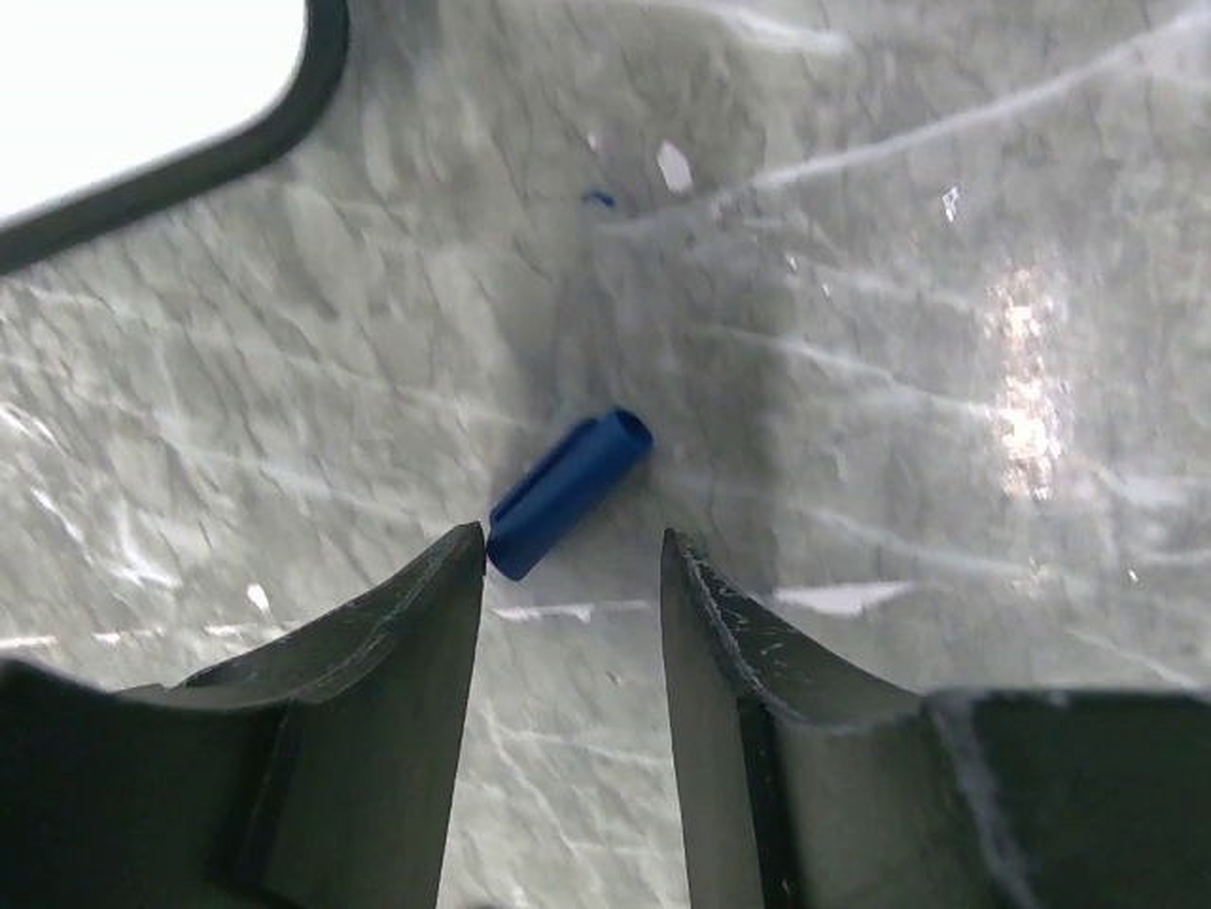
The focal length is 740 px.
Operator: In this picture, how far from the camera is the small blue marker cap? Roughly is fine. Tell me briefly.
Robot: 0.14 m from the camera.
